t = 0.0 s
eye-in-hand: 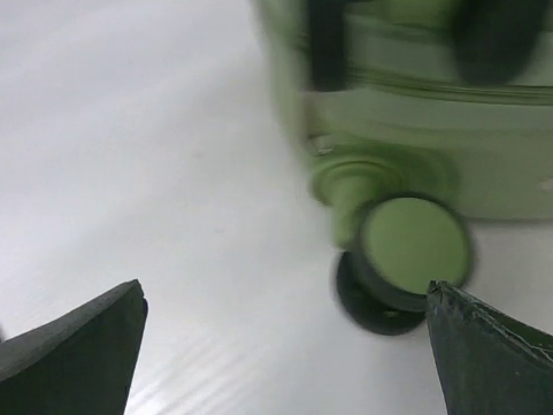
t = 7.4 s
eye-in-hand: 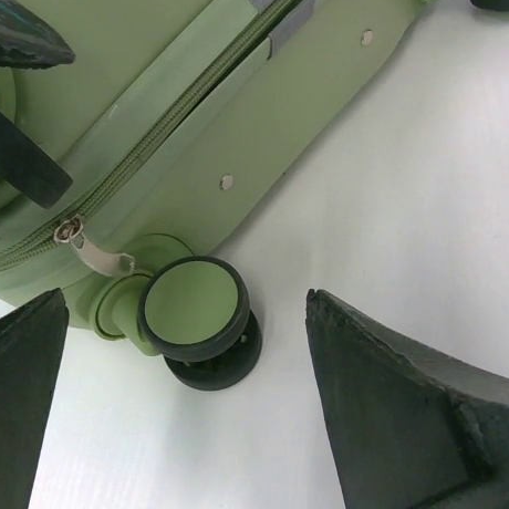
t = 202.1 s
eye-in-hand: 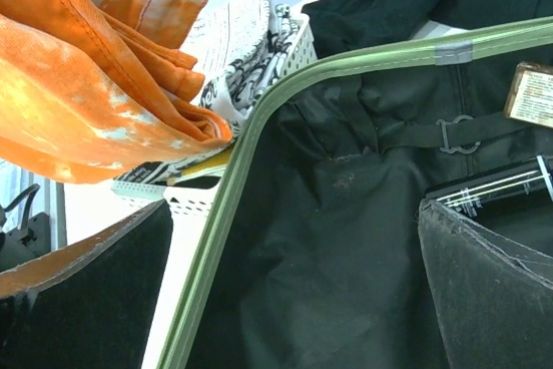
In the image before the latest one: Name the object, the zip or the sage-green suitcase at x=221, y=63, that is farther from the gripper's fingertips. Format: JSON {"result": "sage-green suitcase"}
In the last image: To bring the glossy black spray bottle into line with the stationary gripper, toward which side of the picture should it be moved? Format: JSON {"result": "left"}
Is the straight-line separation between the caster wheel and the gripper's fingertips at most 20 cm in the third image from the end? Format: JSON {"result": true}
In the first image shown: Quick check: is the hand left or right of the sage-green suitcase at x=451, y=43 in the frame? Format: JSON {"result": "left"}
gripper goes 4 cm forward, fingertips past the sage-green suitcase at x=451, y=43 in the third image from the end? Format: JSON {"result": true}
